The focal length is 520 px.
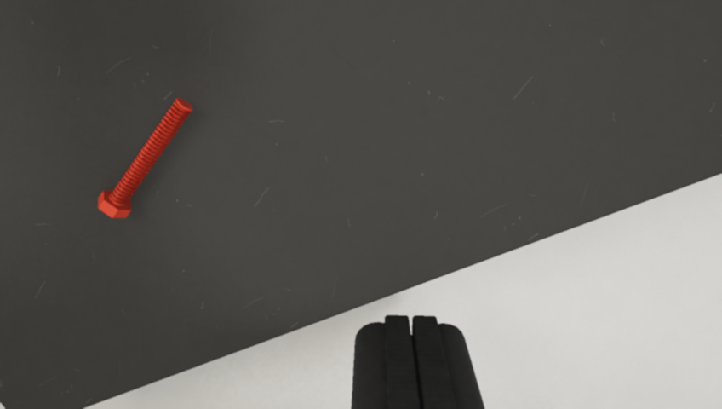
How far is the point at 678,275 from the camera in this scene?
15.7cm

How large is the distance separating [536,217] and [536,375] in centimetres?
7.5

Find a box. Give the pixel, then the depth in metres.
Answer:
[312, 161], 0.116 metres

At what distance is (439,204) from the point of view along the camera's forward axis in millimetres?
119

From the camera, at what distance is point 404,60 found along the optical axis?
0.108 metres

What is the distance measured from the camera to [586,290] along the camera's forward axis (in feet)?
0.523

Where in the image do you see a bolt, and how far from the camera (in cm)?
(144, 162), 11.3 cm

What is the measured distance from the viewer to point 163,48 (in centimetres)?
10.9

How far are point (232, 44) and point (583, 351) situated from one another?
5.47 inches

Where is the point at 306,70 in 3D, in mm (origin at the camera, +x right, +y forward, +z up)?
(-11, 110, 28)

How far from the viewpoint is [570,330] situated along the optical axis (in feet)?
0.539

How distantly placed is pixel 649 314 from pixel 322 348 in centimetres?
10.2

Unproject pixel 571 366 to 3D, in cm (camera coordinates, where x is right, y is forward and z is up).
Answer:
(6.8, 16.9, -5.2)

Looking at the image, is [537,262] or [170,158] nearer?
[170,158]

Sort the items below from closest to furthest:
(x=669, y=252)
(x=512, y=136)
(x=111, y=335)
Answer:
(x=512, y=136) < (x=111, y=335) < (x=669, y=252)

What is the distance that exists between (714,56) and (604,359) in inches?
3.95

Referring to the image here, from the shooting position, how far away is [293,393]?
0.175m

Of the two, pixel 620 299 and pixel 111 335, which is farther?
pixel 620 299

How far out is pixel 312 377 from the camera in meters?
0.173
